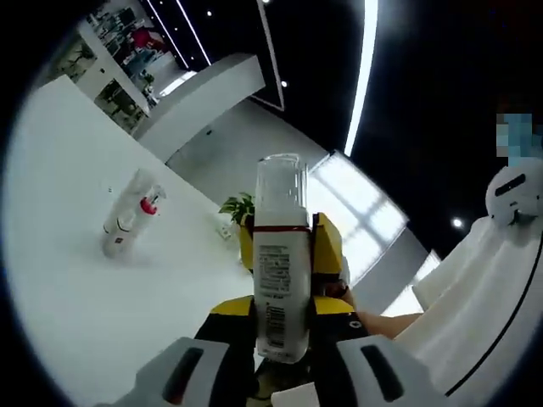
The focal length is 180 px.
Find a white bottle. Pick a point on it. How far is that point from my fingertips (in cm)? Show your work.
Where the fingertips would meet: at (276, 283), depth ≈ 12.4 cm
White bottle: at (279, 272), depth ≈ 9.0 cm
Forward = object depth − fingertip depth = 9.0 − 12.4 = -3.4 cm
Right of the fingertips ≈ 0.2 cm
Down from the fingertips ≈ -2.0 cm
Total distance = √(forward² + right² + down²) = √((-3.4)² + 0.2² + (-2.0)²) = 3.9 cm
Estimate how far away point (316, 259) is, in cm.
10.3
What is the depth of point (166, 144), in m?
2.203
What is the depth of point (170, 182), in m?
0.875
